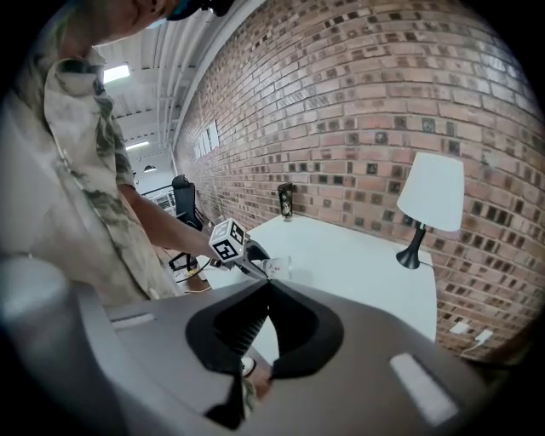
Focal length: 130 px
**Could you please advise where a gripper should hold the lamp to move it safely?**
By its dark base, gently and upright.

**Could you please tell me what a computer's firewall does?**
A firewall monitors network traffic and blocks connections that its rules do not allow.

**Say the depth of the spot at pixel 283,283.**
9.8 centimeters

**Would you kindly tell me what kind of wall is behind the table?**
The wall behind the table is made of brick.

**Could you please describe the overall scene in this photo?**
A person in a patterned short-sleeved shirt stands on the left, reaching over a white table with a device that has a cube of black-and-white markers on it. A lamp with a white shade and a dark base stands on the table, and a brick wall runs behind it. The dark jaws of a gripper are visible in the foreground.

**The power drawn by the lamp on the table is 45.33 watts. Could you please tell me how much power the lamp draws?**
The lamp draws 45.33 watts.

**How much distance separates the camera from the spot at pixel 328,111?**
44.0 centimeters

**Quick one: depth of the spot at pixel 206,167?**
175.4 centimeters

